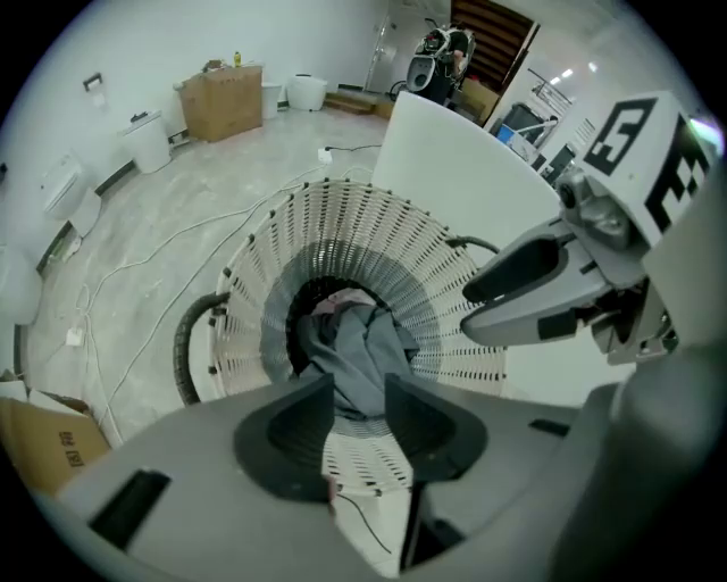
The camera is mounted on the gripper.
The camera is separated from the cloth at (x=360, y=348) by 31 cm.
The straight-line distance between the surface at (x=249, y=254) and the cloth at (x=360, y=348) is 24 cm.
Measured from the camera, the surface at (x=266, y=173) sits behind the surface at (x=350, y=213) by 51 cm.
